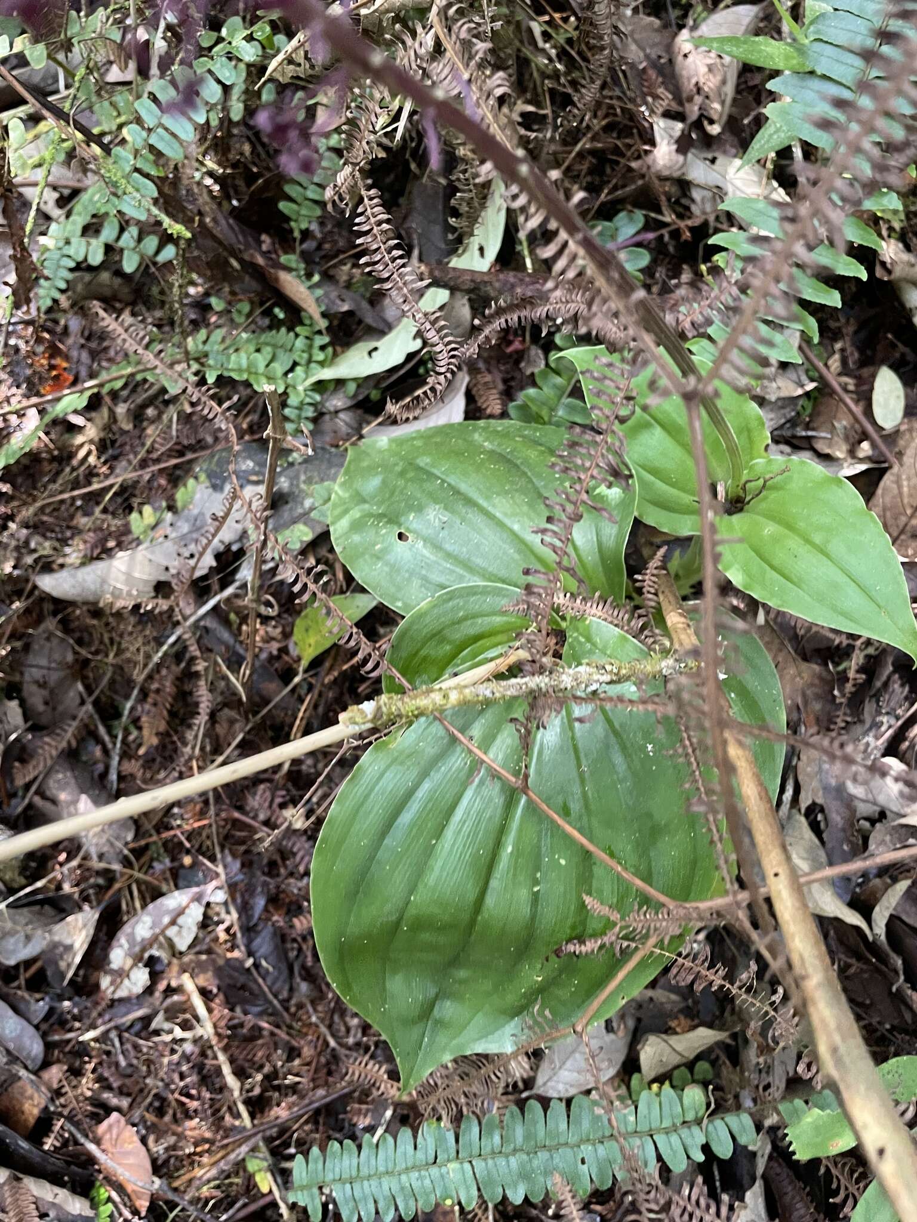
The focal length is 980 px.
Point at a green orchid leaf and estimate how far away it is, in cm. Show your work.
Position in the image: (492, 857)
Edges: (385, 1036), (631, 641)
Size in pixels = √((631 - 385)² + (1036 - 641)²) = 465 px
Physical size ≈ 14.2 cm
Distance = focal length · physical size / size in pixels = 980 · 14.2 / 465 = 29.9 cm
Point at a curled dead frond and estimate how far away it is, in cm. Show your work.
Position in the image: (566, 510)
Edges: (529, 664), (625, 380)
Size in pixels = √((625 - 529)² + (664 - 380)²) = 300 px
Physical size ≈ 8.0 cm
Distance = focal length · physical size / size in pixels = 980 · 8.0 / 300 = 26.1 cm
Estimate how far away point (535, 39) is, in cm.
36.8
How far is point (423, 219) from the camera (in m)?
0.396
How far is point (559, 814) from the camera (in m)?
0.297
